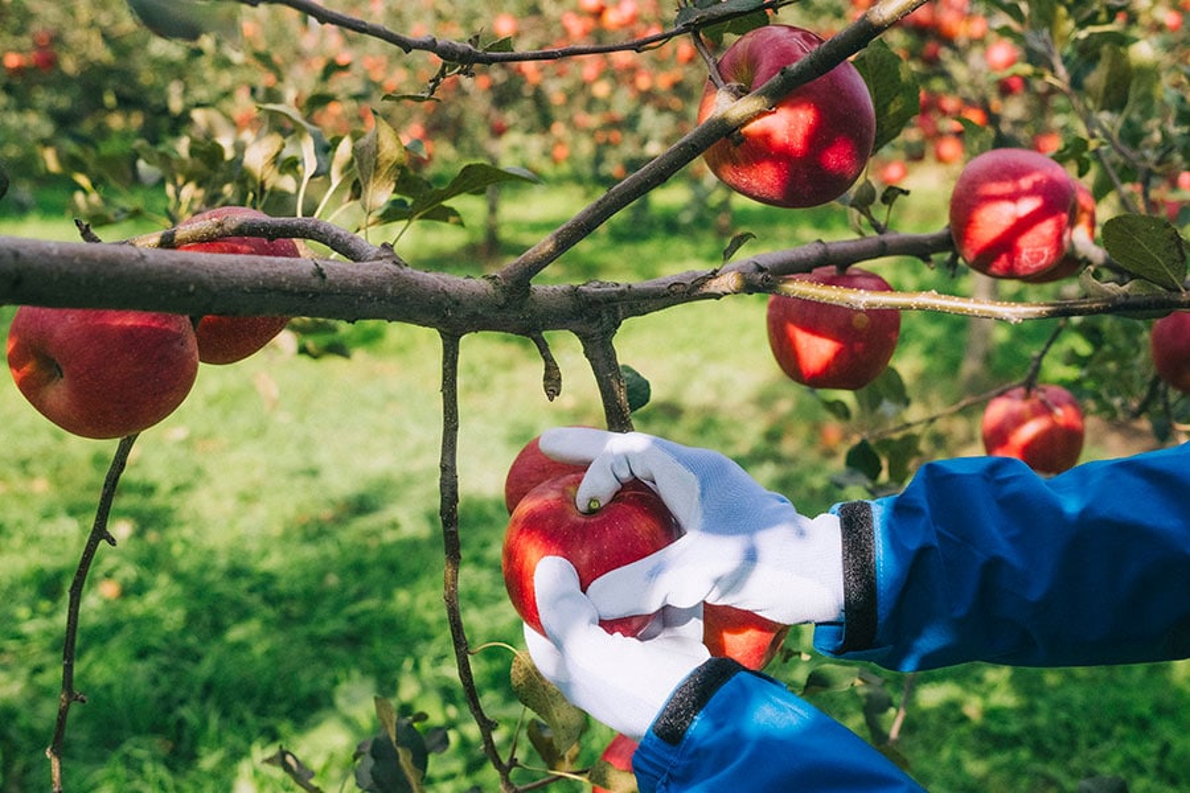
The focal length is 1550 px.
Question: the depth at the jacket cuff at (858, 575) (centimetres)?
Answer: 81 cm.

